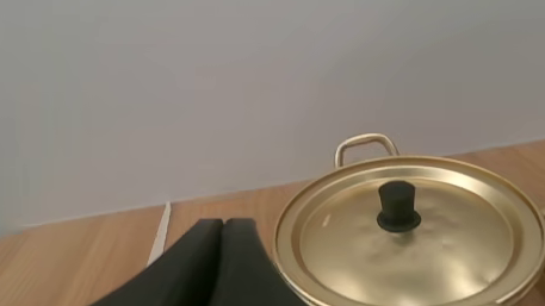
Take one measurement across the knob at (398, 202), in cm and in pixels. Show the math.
Physical size ≈ 3.2 cm
Endpoints: (398, 181), (398, 231)
Size in pixels = 231 − 181 = 50 px
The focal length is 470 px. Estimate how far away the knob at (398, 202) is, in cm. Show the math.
Depth = focal length × physical size / size in pixels = 470 × 3.2 / 50 = 30.1 cm
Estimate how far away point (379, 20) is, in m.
0.45
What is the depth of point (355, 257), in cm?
28.6
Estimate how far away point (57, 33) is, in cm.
45.1
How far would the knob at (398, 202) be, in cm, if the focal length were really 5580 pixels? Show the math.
Depth = focal length × physical size / size in pixels = 5580 × 3.2 / 50 = 357.1 cm
